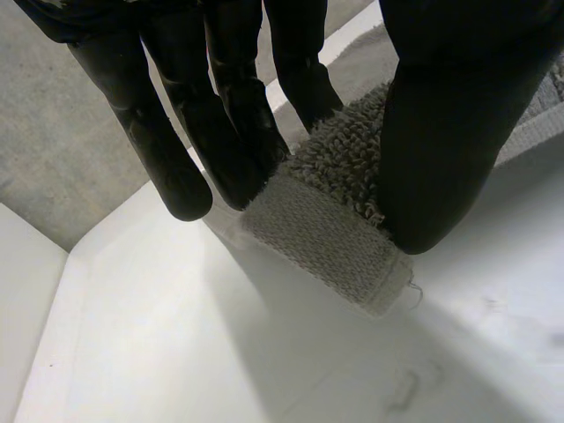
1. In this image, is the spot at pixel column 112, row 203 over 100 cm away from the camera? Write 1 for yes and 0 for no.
0
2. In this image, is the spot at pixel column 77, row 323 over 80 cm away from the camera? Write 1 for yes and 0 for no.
0
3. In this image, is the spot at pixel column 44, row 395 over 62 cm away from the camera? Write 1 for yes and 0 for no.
0
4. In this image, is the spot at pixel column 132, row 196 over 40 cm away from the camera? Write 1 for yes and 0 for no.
1
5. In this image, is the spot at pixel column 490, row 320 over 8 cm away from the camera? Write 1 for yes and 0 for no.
1
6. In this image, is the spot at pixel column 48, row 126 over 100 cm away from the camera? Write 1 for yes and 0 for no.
0
